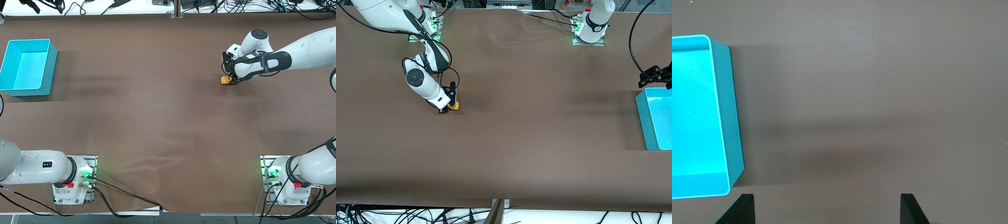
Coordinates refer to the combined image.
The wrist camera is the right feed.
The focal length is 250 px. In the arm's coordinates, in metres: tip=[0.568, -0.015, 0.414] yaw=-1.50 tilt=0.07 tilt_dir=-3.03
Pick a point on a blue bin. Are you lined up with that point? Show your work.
Blue bin: pixel (723, 114)
Where the gripper would land: (838, 102)
Offset right in the image ≈ -0.227 m
Offset up in the image ≈ -0.007 m
Image right, in the arm's axes = (cos(yaw), sin(yaw)) = (cos(-1.50), sin(-1.50)) = (0.071, -0.997)
Image up, in the arm's axes = (-sin(yaw), cos(yaw)) = (0.997, 0.071)
Move = offset right * image right + offset up * image up = -0.227 * (0.071, -0.997) + (-0.007) * (0.997, 0.071) = (-0.023, 0.226) m
Goal = tip + move = (0.568, -0.015) + (-0.023, 0.226) = (0.545, 0.211) m
Length of the move = sqrt((-0.023)^2 + 0.226^2) = 0.227 m
Lined up (within 0.02 m)? 0.227 >= 0.02, so no
